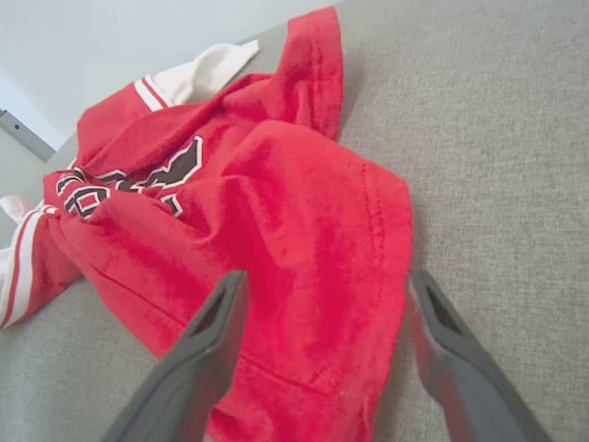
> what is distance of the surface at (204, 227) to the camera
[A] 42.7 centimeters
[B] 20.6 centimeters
[B]
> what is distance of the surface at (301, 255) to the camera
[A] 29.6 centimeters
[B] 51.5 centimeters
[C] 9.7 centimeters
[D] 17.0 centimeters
[D]
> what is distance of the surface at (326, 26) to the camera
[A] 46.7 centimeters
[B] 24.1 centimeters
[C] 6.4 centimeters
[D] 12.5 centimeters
[B]
